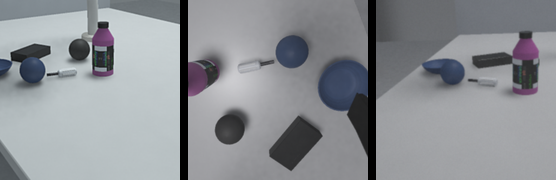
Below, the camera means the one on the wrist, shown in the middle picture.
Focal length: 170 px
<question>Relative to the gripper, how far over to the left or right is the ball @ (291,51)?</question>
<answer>Something like 6 cm to the right.</answer>
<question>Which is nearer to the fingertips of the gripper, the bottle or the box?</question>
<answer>The bottle is closer.</answer>
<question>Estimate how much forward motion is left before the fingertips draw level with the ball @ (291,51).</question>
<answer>Roughly 21 cm.</answer>
